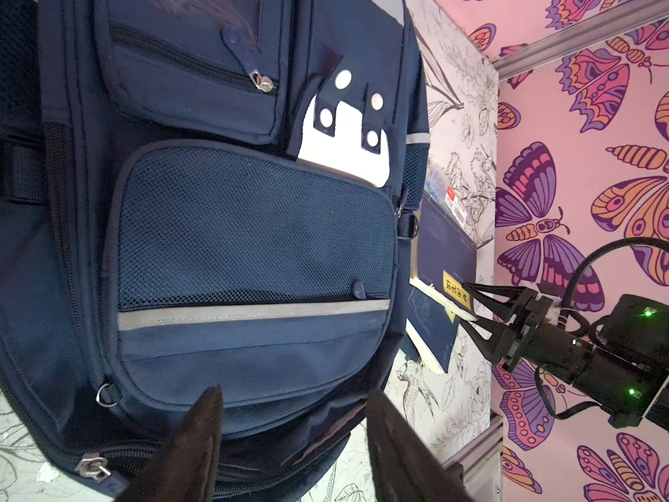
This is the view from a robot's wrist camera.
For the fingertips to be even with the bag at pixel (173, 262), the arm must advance 8.2 cm.
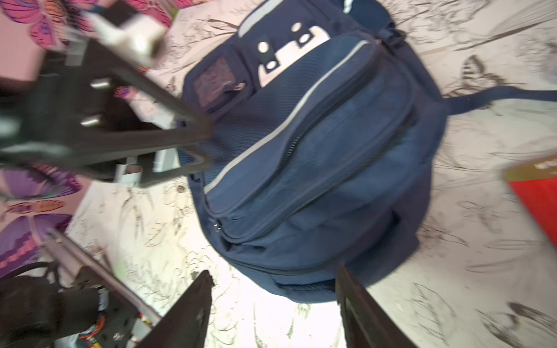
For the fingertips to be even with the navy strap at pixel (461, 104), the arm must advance 19.0 cm.
